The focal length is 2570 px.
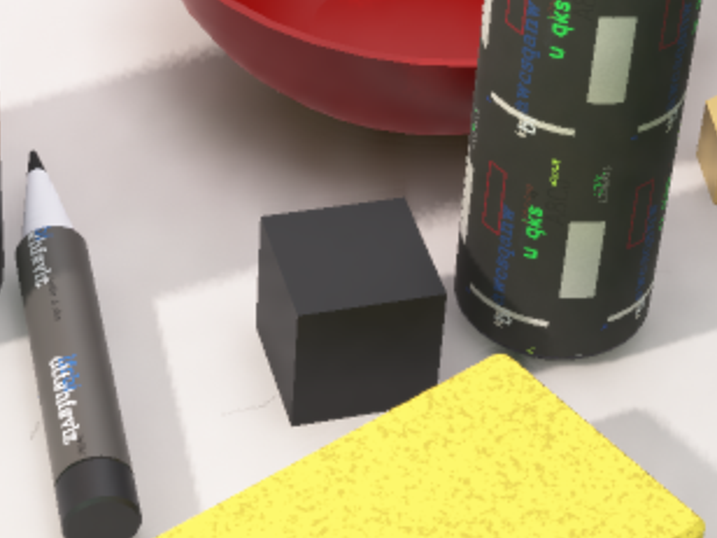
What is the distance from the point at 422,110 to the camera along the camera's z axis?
696 mm

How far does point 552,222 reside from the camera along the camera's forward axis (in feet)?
2.103

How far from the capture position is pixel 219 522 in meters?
0.579

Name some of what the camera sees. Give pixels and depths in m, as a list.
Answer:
- block [348,310]: 0.632 m
- marker [73,376]: 0.637 m
- can [580,91]: 0.613 m

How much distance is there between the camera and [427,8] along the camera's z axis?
0.786 metres

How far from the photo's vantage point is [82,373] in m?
0.638

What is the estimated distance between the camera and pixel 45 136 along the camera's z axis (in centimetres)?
73.5

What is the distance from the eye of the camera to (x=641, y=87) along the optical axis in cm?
61.5
